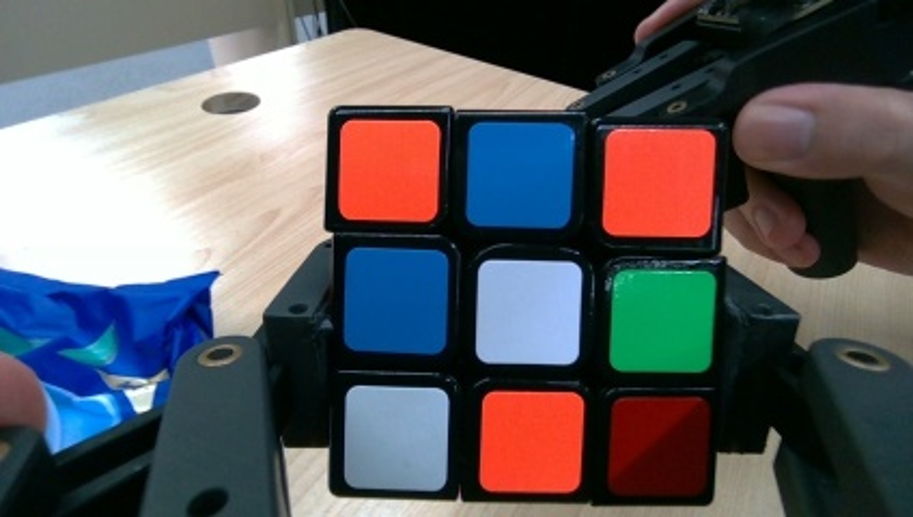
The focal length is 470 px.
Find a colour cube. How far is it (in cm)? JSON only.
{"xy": [522, 222], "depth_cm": 7.1}
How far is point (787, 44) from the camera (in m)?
0.125
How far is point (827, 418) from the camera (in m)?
0.057
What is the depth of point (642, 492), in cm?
7.2
